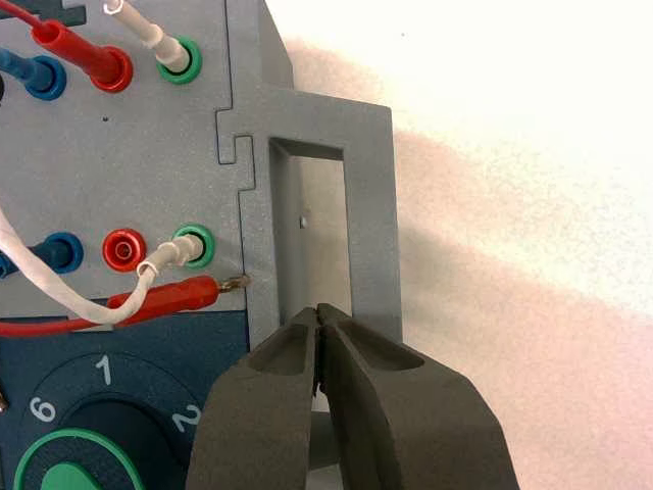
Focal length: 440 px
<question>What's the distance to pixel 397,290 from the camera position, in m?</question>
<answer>About 0.132 m from the camera.</answer>
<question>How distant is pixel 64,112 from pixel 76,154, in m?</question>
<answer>I'd say 0.014 m.</answer>
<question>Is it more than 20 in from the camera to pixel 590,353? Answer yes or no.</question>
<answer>No.</answer>
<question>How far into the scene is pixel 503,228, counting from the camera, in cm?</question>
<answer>Roughly 21.3 cm from the viewpoint.</answer>
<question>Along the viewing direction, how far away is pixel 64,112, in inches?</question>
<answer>Looks like 5.2 in.</answer>
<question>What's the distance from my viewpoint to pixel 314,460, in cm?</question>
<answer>It's 13.6 cm away.</answer>
